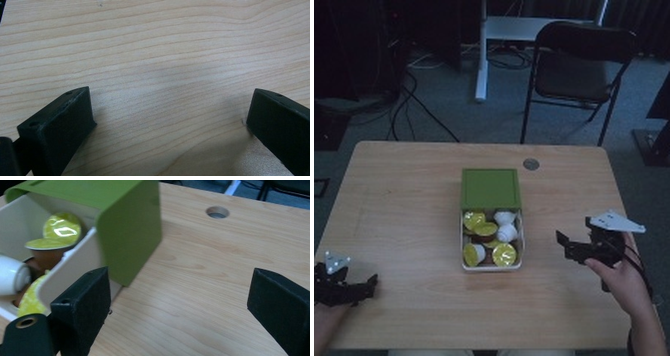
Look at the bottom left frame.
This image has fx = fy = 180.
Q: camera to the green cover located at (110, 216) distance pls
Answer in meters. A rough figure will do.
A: about 0.18 meters
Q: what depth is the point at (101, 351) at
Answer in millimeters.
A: about 213 millimeters
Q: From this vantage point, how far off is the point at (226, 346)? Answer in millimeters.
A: about 205 millimeters
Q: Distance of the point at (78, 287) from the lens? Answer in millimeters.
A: about 73 millimeters
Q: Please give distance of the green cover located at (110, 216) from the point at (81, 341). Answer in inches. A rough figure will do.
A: about 6 inches
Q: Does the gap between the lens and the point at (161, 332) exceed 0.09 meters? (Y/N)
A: Y
